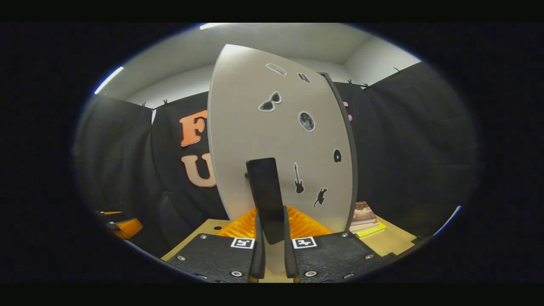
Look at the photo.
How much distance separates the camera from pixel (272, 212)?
about 131 millimeters
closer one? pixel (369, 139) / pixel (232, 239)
pixel (232, 239)
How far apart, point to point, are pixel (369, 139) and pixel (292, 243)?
about 1133 millimeters
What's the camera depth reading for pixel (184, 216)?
about 798 millimeters
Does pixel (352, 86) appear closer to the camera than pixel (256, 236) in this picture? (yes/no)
no
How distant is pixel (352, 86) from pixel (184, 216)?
about 2052 millimeters
